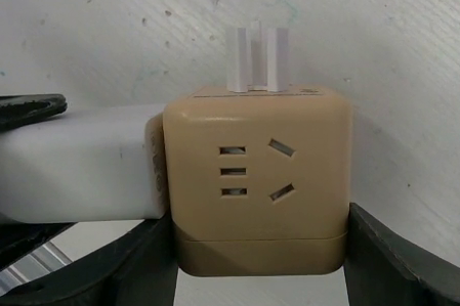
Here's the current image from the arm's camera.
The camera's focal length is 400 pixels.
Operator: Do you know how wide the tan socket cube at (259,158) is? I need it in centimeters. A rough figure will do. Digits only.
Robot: 5
